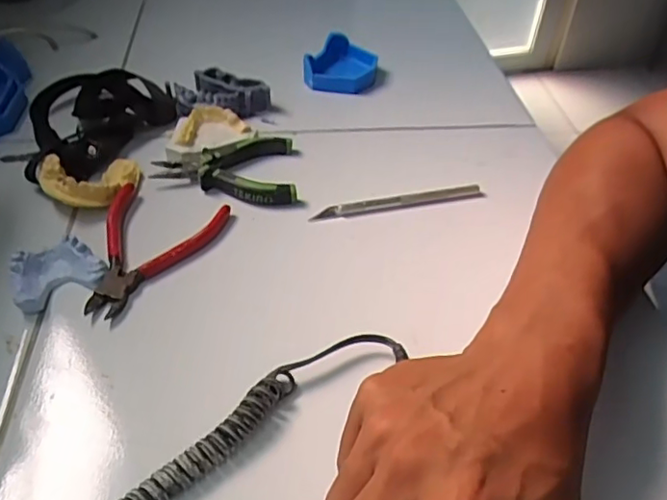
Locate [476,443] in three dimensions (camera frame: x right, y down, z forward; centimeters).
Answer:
(5.7, 7.7, 23.1)

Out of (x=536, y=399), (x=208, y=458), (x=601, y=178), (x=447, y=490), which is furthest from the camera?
(x=601, y=178)

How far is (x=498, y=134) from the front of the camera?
1.741 feet

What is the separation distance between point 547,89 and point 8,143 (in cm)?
177.3

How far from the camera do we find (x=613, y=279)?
31.3 cm

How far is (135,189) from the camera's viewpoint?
0.450 metres

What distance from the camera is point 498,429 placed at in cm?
23.7

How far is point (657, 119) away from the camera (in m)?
0.380

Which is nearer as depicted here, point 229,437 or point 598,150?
point 229,437

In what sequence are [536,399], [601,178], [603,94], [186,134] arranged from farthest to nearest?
1. [603,94]
2. [186,134]
3. [601,178]
4. [536,399]

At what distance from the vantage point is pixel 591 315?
0.289 meters

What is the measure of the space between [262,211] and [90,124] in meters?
0.168

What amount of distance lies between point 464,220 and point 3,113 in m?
0.392

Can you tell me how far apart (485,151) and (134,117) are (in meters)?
0.311

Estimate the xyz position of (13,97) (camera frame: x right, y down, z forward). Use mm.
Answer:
(-277, -132, 504)

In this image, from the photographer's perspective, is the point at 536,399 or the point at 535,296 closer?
the point at 536,399

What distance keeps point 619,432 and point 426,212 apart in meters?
0.197

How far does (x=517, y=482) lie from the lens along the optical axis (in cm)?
22.3

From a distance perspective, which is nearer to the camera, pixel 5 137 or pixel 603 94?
pixel 5 137

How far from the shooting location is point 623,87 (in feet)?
6.714

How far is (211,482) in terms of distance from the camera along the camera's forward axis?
292 millimetres

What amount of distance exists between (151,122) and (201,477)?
0.331 metres

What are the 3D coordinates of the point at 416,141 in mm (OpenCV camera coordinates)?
(75, -98, 532)
